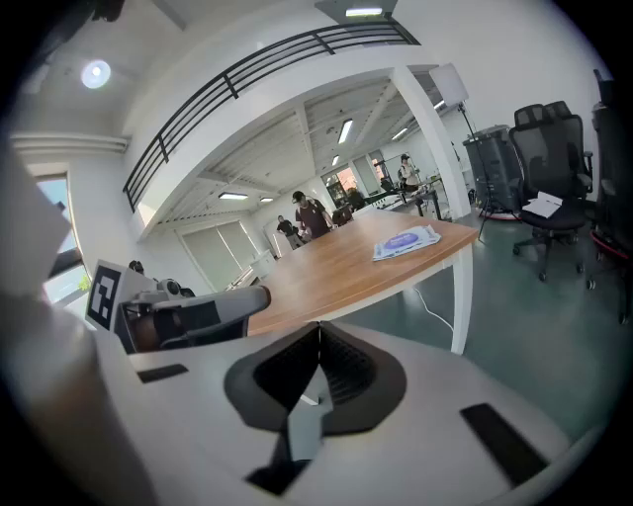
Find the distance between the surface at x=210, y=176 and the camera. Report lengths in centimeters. 238.2 centimeters
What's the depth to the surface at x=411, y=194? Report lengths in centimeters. 197.0 centimeters
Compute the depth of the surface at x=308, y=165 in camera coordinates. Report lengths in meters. 4.860 meters
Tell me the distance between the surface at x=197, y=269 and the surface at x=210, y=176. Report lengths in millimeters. 2693 millimeters
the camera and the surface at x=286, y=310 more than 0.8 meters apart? Nope
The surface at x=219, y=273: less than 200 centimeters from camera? Nope
